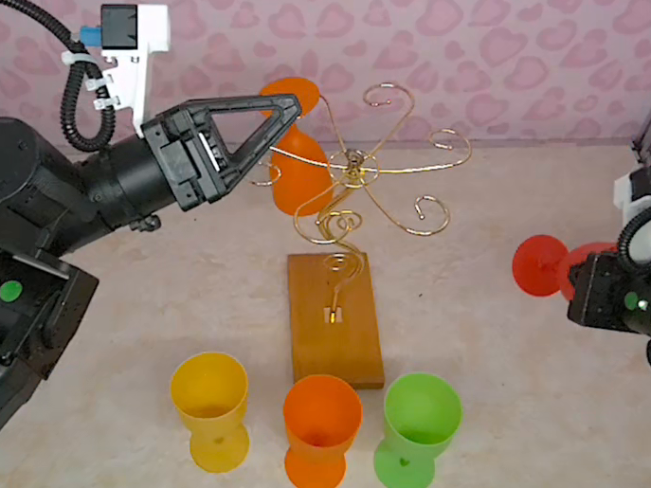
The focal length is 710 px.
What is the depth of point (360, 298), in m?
1.024
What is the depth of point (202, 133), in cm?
45.9
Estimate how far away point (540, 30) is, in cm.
109.3
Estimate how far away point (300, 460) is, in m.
0.886
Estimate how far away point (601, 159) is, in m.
1.225
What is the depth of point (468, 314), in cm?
102.5
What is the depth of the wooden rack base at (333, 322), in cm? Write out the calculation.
Real size ≈ 12.2 cm
Edges: (290, 324), (376, 319)
Size in pixels = √((376 - 290)² + (324 - 319)²) = 86 px
Distance from the camera = focal length × real size / size in pixels = 710 × 12.2 / 86 = 100.7 cm
